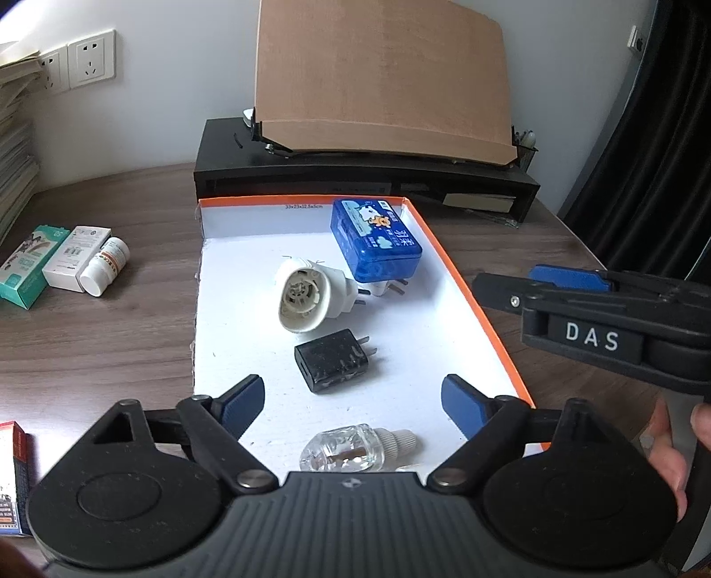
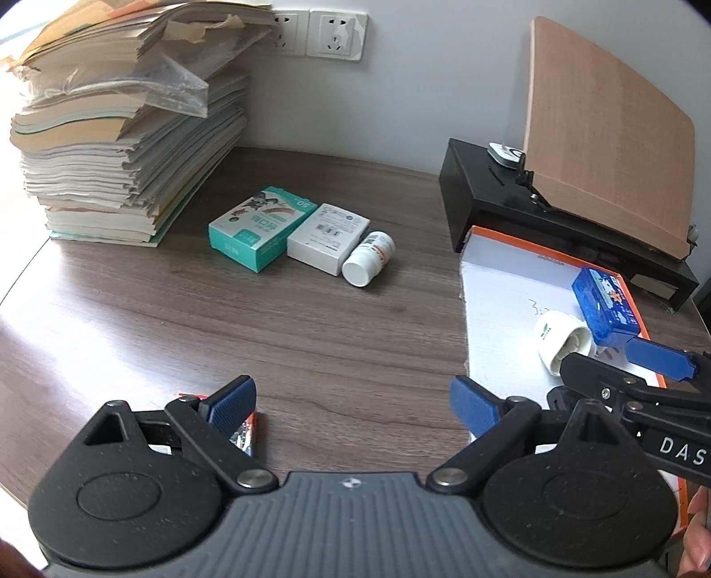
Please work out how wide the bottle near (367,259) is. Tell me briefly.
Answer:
roughly 3.3 cm
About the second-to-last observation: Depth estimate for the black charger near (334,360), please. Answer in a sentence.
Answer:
I'd estimate 23.7 cm.
